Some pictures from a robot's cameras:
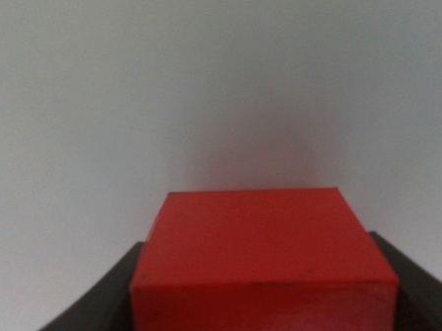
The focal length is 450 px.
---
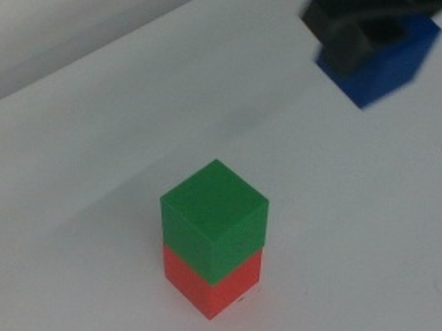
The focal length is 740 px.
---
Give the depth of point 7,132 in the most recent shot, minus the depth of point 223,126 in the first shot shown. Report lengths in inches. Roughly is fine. 20 inches
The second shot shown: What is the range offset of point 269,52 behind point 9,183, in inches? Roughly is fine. around 4 inches
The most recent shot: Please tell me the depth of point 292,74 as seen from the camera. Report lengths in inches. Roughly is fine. around 27 inches
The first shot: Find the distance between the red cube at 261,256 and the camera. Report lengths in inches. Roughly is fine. around 4 inches
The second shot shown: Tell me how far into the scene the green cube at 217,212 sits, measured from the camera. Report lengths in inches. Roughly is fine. around 18 inches
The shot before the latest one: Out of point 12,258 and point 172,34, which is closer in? point 172,34
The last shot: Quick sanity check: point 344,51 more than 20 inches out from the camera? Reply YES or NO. NO
